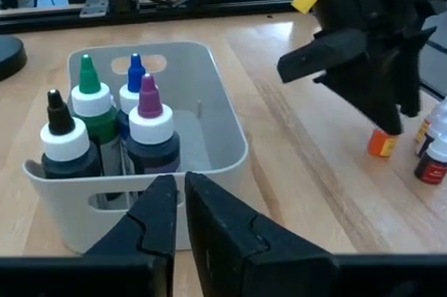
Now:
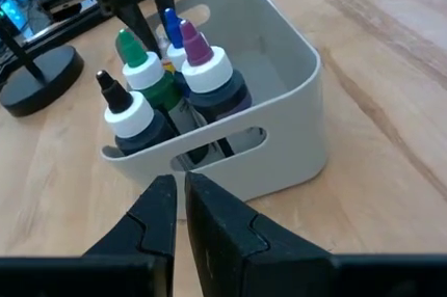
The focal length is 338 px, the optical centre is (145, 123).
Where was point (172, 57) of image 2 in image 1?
[122, 97]
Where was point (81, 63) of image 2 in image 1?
[23, 61]
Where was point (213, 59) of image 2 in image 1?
[161, 117]
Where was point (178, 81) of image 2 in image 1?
[119, 120]
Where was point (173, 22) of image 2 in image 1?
[136, 67]
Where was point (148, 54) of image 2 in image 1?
[101, 86]
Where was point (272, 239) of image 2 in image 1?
on the gripper
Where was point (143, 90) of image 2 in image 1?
[85, 119]
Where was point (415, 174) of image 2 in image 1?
hidden
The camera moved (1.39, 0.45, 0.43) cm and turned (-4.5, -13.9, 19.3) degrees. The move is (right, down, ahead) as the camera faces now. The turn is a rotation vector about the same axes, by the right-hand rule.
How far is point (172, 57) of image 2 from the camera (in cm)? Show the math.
Match in image 1: (122, 97)
Lens distortion: small
Without the rotation = (122, 97) rotated by (4.5, 13.9, -19.3) degrees = (191, 65)
Shift in x = 191 - 172 = 19 px
Pixels from centre = 191 - 145 = 46 px
Depth = (focal length · move right - pixels from centre · move ahead) / shift = (338 · 1.39 - 46 · 0.43) / 19 = (469.82 - 19.78) / 19 = 450.04 / 19 = 23.7 cm
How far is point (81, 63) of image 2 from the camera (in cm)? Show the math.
Match in image 1: (23, 61)
Lens distortion: small
Without the rotation = (23, 61) rotated by (4.5, 13.9, -19.3) degrees = (90, 67)
Shift in x = 90 - 81 = 9 px, too small to triangulate
Depth ≈ 56.3 cm
